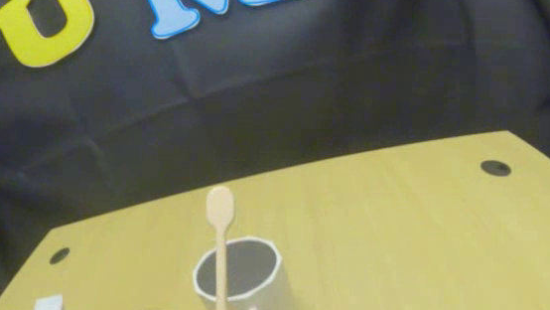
1. The spot at (348, 158) vs the spot at (293, 259), which is nearer the lens?
[A] the spot at (348, 158)
[B] the spot at (293, 259)
[B]
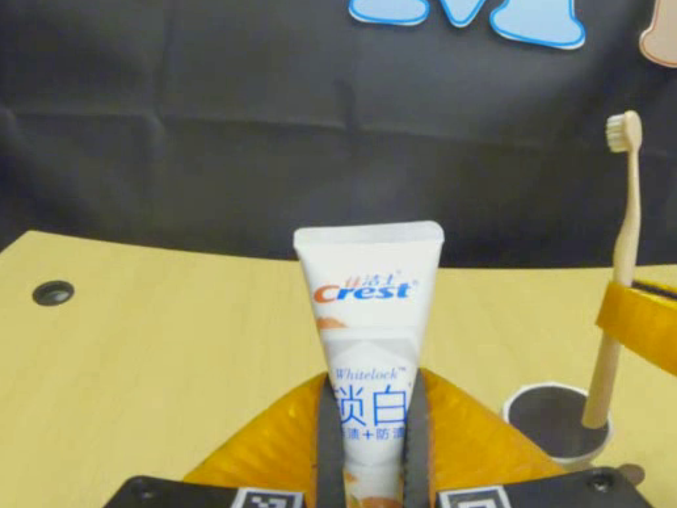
2. The dark cup located at (553, 423) vs the white toothpaste tube located at (370, 305), which is nearer the lens?
[A] the dark cup
[B] the white toothpaste tube
[B]
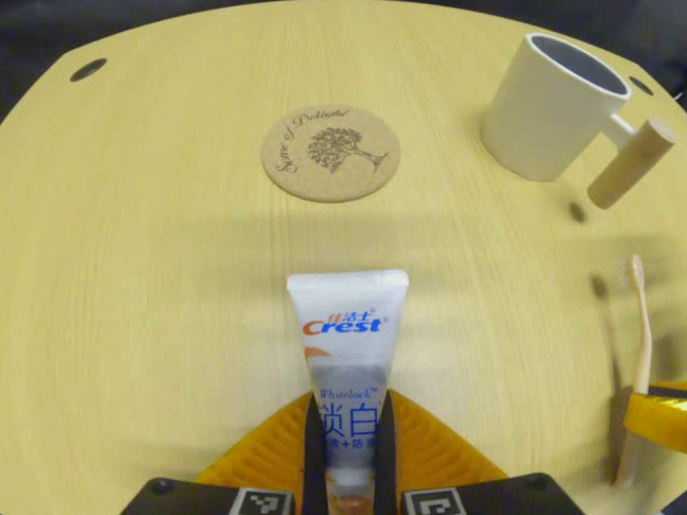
3. The coaster located at (330, 153) vs the white toothpaste located at (348, 337), which is nearer the lens?
[A] the white toothpaste
[B] the coaster
[A]
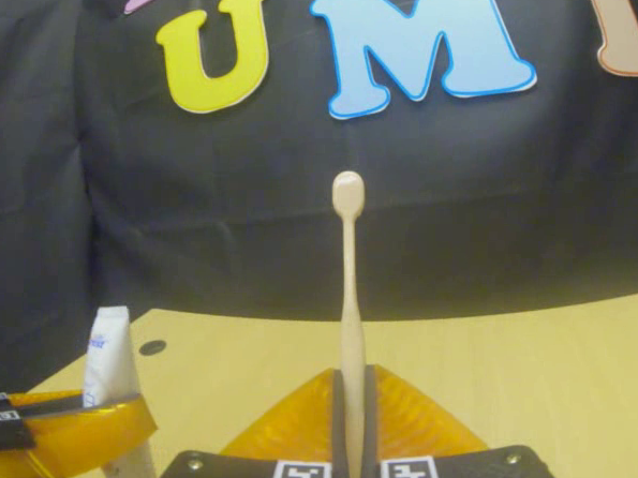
4. The spot at (162, 314) vs the desktop located at (575, 387), which is nearer the lens?
[A] the spot at (162, 314)
[B] the desktop located at (575, 387)
[B]
